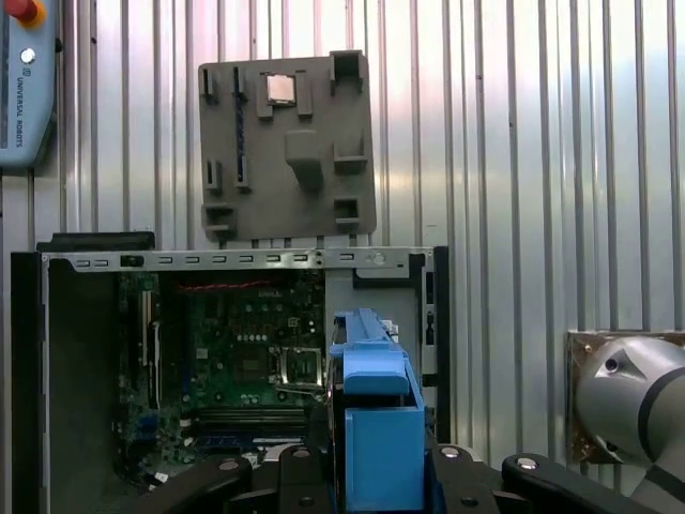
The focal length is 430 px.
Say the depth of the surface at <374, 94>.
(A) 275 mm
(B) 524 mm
B
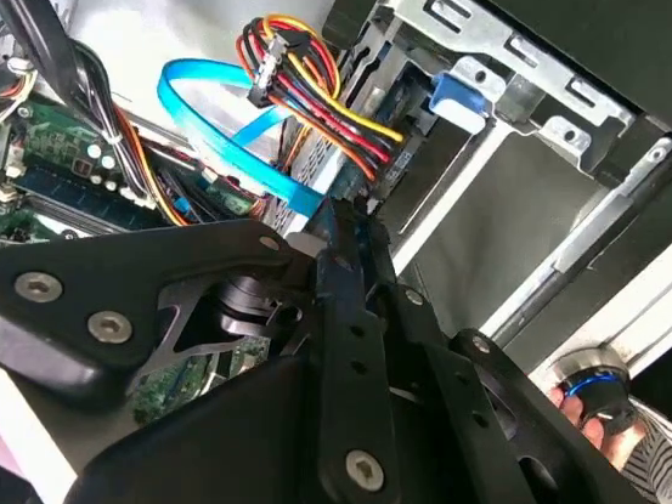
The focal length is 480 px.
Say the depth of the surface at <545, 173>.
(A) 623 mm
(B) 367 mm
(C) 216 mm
C
